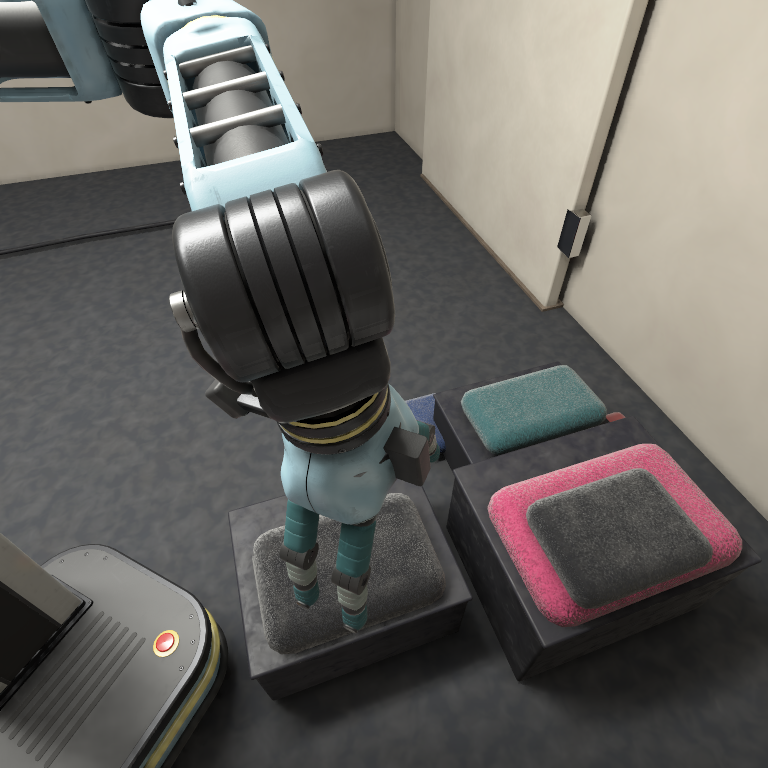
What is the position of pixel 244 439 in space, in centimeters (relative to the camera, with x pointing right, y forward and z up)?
(-44.5, 158.1, -17.7)

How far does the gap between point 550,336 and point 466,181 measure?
0.962 m

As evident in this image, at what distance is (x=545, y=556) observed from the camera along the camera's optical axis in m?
0.958

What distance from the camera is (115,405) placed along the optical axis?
168.5 cm

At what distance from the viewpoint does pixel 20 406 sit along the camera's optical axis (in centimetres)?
168.6

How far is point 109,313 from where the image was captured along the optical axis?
2031 millimetres

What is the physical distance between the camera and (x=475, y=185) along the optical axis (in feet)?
7.605

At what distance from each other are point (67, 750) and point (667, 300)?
178.5 centimetres

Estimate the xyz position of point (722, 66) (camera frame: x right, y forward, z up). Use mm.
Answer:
(815, 1193, 764)

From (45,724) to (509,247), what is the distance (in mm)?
2094

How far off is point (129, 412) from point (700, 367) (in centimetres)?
180.5

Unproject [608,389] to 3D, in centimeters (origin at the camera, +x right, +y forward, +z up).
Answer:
(77.8, 171.7, -1.9)

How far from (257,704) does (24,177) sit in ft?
10.421

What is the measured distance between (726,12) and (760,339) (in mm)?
777

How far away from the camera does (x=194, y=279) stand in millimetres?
158

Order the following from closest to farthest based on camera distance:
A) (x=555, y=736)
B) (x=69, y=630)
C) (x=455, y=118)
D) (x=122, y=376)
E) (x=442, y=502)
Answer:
1. (x=69, y=630)
2. (x=555, y=736)
3. (x=442, y=502)
4. (x=122, y=376)
5. (x=455, y=118)

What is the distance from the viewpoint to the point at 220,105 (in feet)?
0.799

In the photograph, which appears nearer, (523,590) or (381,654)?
(523,590)

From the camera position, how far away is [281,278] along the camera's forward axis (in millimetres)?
161

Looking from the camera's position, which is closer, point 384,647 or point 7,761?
point 7,761

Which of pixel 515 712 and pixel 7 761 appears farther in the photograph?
pixel 515 712

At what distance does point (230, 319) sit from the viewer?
16.2 cm

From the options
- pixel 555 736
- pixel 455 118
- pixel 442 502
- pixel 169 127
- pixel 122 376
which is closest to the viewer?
pixel 555 736
